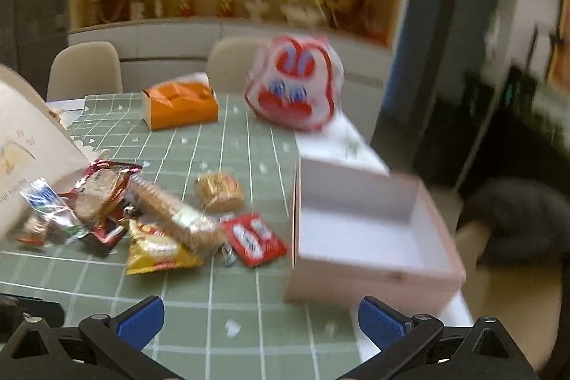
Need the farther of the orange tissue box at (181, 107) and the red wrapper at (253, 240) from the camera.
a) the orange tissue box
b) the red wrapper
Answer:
a
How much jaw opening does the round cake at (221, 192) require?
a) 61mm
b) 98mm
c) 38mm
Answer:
a
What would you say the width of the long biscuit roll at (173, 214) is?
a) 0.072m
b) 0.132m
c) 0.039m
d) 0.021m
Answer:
c
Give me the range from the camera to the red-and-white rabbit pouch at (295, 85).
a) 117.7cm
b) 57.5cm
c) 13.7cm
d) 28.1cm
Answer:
b
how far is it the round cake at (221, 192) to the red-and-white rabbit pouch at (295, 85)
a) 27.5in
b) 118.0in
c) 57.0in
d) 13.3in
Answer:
d
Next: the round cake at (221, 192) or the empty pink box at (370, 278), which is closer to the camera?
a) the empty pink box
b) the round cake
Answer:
a
